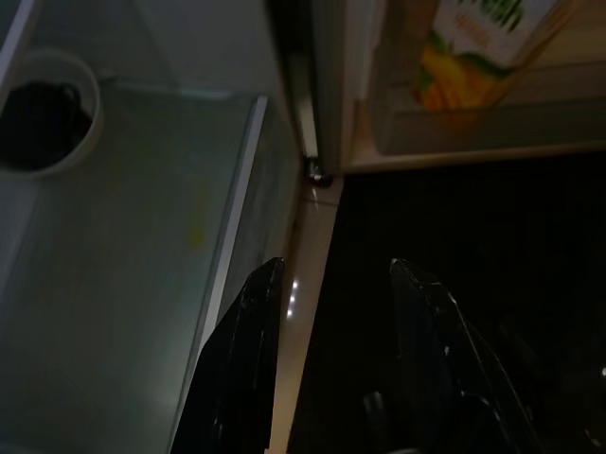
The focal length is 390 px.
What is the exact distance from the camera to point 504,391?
66 millimetres

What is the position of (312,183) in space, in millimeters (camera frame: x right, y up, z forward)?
(14, 84, 771)

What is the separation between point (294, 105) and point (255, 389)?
48.4 centimetres

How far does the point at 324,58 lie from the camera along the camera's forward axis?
13.18 inches

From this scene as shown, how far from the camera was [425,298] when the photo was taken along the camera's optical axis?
85 mm

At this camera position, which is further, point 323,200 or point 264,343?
point 323,200

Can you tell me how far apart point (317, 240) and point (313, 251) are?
0.071 ft

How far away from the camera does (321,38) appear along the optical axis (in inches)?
12.24

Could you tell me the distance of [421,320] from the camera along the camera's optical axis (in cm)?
8.4

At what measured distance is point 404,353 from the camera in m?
0.095

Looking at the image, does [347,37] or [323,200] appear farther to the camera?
[323,200]

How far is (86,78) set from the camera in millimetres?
430

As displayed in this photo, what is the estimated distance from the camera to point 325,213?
758 millimetres

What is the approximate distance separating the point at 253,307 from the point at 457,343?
0.139ft

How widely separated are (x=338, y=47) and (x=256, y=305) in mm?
288

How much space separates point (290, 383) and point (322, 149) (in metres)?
0.417

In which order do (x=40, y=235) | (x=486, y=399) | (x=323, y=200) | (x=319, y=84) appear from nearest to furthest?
(x=486, y=399) < (x=319, y=84) < (x=40, y=235) < (x=323, y=200)

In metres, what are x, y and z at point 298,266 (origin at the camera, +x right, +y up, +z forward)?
(-0.014, -0.077, 0.742)

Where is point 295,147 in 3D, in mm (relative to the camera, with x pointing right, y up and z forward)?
(-17, 133, 649)

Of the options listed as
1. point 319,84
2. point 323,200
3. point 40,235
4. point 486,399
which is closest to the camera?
point 486,399

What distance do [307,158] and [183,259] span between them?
361mm

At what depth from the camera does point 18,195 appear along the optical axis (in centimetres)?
47.0
